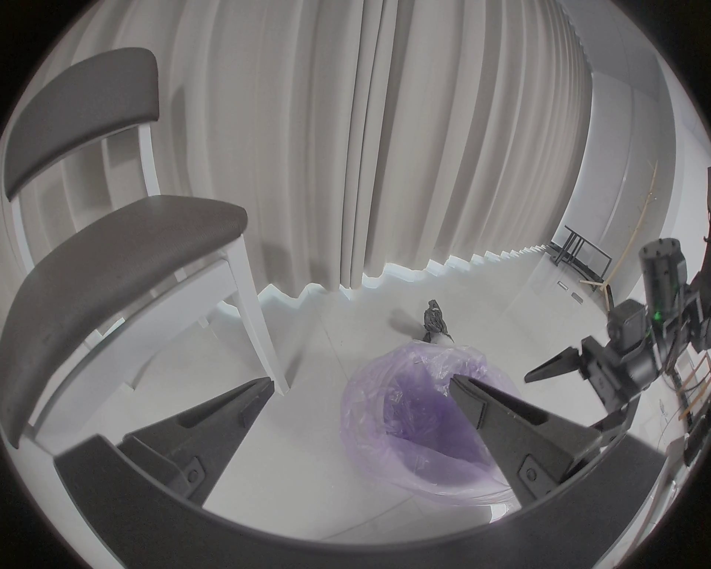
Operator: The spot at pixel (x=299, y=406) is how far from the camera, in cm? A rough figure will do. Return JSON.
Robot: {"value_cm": 41}
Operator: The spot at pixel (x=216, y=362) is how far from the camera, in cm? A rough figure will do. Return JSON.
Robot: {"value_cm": 46}
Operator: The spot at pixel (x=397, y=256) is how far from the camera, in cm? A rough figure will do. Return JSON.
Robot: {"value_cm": 89}
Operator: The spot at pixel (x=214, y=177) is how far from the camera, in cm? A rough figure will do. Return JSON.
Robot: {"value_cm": 35}
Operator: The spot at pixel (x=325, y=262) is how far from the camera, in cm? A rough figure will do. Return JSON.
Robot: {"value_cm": 65}
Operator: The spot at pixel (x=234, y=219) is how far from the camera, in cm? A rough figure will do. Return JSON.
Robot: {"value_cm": 16}
